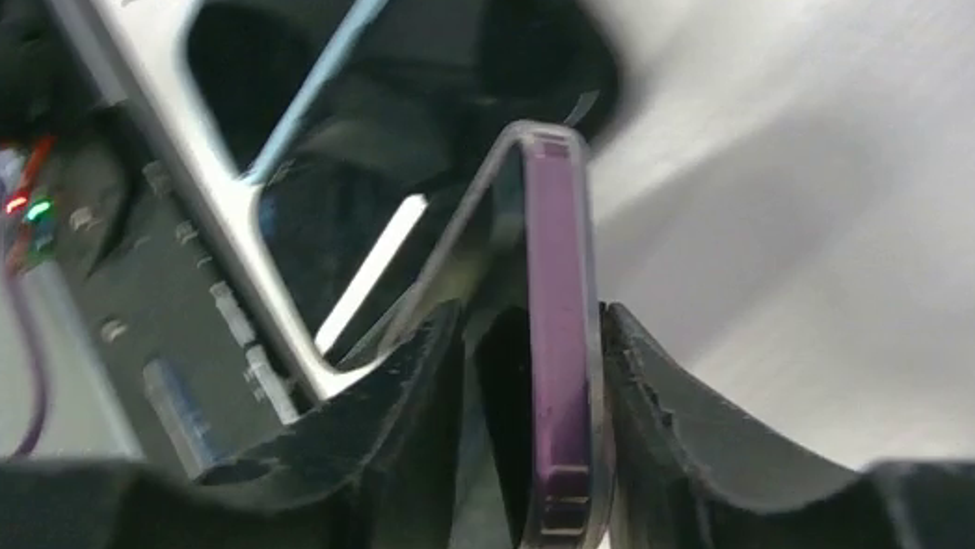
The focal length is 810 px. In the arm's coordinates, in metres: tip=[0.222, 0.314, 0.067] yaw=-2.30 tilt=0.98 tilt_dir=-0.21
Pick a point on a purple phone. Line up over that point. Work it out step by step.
Purple phone: at (557, 244)
Going straight down, the gripper lands at: (676, 280)
Gap right in the picture: about 0.016 m (measured parallel to the ground, though from here the point appears left of the landing spot)
Gap up in the picture: about 0.015 m
Picture right, in the arm's axes = (cos(yaw), sin(yaw)) = (cos(-2.30), sin(-2.30)) = (-0.666, -0.746)
Picture up, in the arm's axes = (-sin(yaw), cos(yaw)) = (0.746, -0.666)
Move = gap right * picture right + gap up * picture up = 0.016 * (-0.666, -0.746) + 0.015 * (0.746, -0.666) = (0.001, -0.022) m
Target = tip + move = (0.222, 0.314) + (0.001, -0.022) = (0.223, 0.292) m
Length of the move = sqrt(0.001^2 + (-0.022)^2) = 0.022 m
Already lined up (within 0.02 m)? 0.022 >= 0.02, so no
